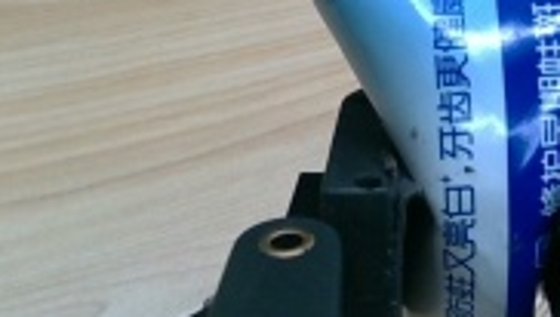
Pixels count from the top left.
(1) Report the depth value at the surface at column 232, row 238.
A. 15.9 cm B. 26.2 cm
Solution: B
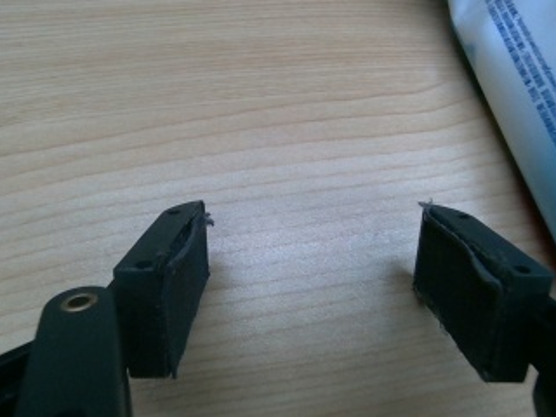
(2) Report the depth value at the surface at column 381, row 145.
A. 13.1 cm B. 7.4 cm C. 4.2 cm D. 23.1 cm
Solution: A
